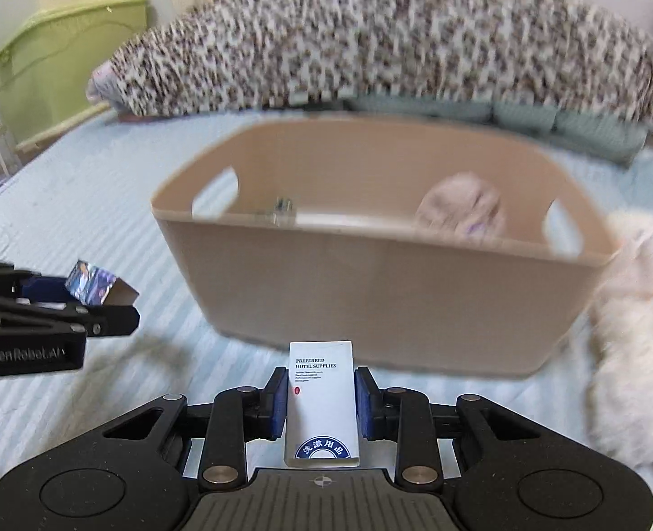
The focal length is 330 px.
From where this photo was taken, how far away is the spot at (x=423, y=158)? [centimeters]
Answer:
About 30.8 centimeters
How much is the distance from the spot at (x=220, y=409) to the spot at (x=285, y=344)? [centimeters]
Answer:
About 14.8 centimeters
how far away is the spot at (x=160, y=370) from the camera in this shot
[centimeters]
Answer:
About 22.4 centimeters
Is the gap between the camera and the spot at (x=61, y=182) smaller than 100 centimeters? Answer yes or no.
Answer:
Yes
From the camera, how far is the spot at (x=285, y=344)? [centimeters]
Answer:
About 22.7 centimeters
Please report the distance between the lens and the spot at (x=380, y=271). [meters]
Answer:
About 0.158 meters
